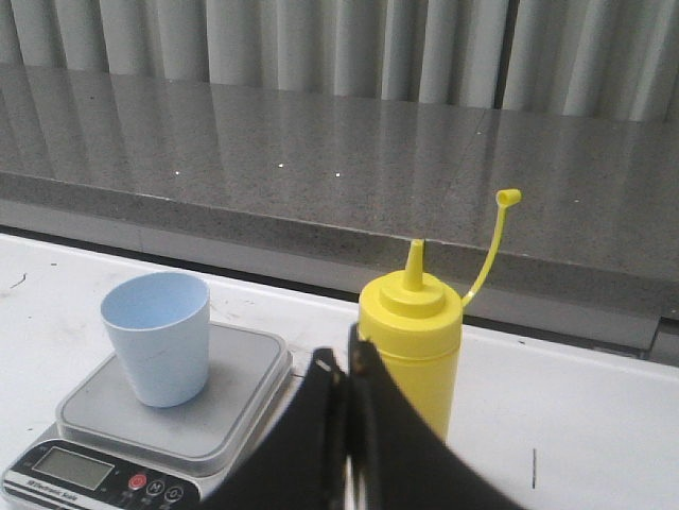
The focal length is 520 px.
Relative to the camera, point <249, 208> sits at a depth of 60.3 cm.
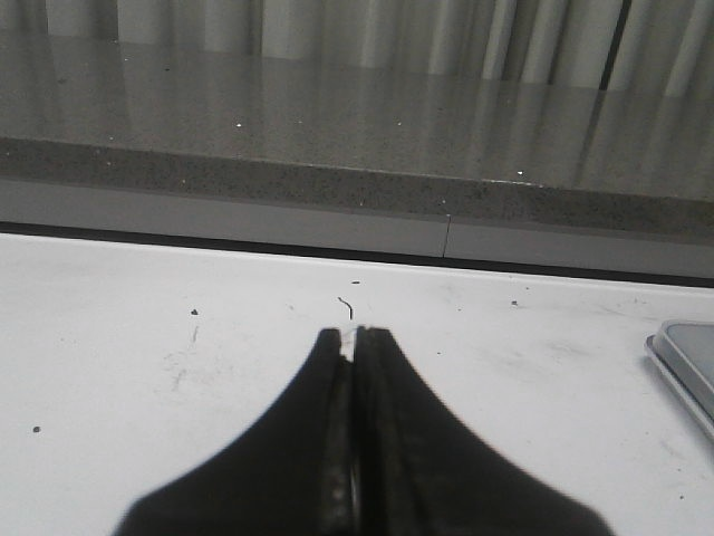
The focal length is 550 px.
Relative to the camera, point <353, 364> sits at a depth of 11.5 cm.
